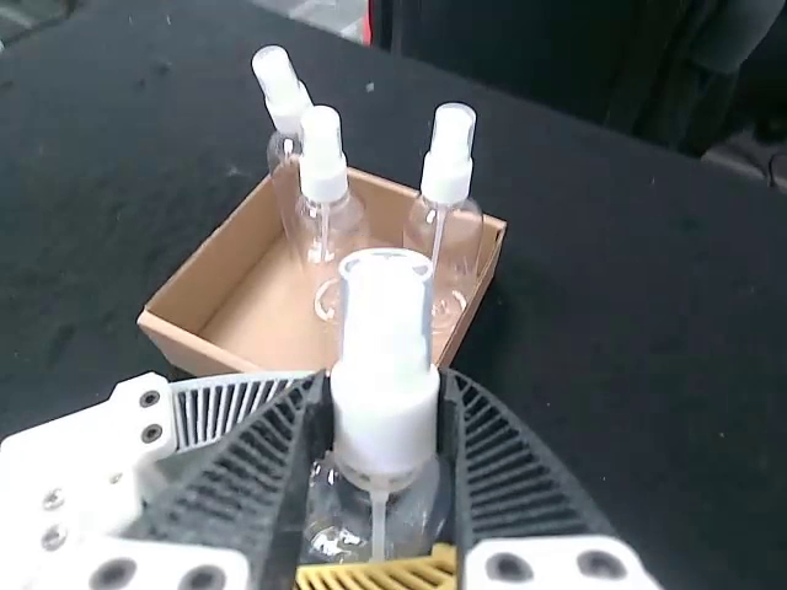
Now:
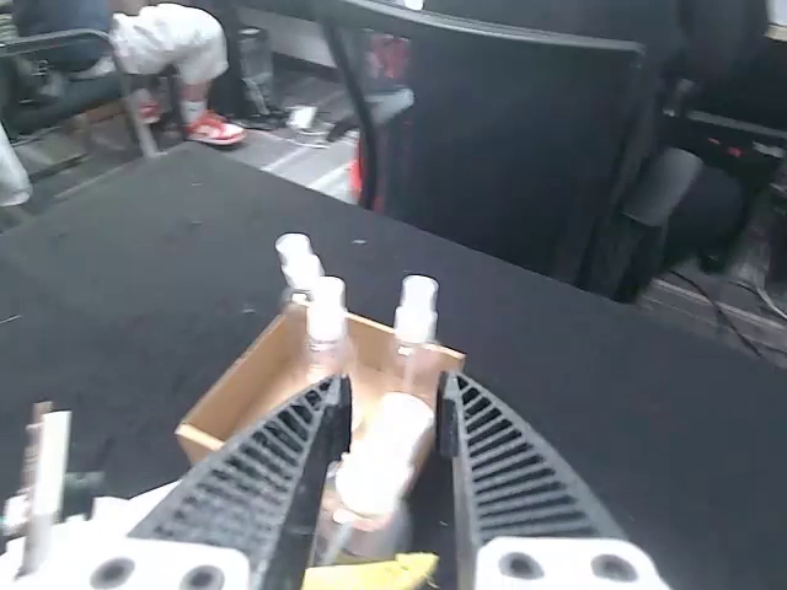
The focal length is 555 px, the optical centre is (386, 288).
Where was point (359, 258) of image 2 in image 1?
[370, 107]
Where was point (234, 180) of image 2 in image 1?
[212, 10]
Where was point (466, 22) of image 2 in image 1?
out of view
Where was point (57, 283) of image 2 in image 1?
[3, 140]
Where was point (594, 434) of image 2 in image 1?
[663, 323]
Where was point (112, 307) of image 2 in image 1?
[68, 169]
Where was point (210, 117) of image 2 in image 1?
out of view
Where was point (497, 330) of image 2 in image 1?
[542, 195]
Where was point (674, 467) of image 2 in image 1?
[764, 364]
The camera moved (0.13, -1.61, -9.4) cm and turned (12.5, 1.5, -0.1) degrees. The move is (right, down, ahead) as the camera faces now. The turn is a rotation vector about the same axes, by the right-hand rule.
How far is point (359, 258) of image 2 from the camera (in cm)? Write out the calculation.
Match in image 1: (370, 107)
Lens distortion: small
With the camera's turn undone = (370, 107) rotated by (-12.5, -1.5, 0.1) degrees = (357, 234)
Shift in y = 234 - 258 = -24 px
Pixels from centre = 234 - 288 = -54 px
Depth = (focal length · move down - pixels from centre · move ahead) / shift = (555 · (-1.61) - (-54) · (-9.4)) / (-24) = (-893.55 - 507.6) / (-24) = -1401.15 / (-24) = 58.4 cm
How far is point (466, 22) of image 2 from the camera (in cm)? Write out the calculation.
Match in image 1: out of view, so can't triangulate
Depth by eye ≈ 66.3 cm
